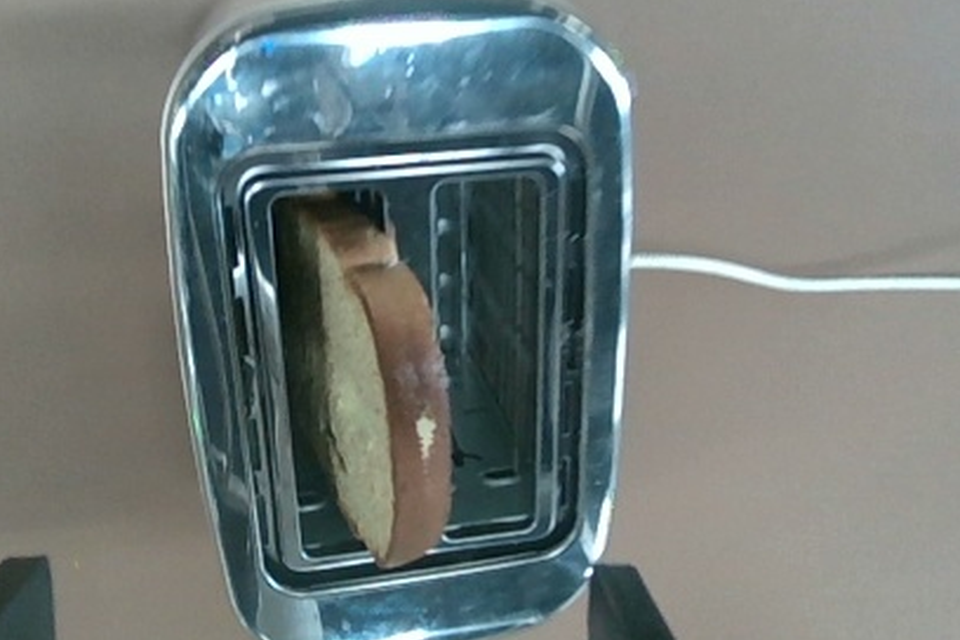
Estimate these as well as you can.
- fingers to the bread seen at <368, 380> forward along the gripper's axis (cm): 10.8
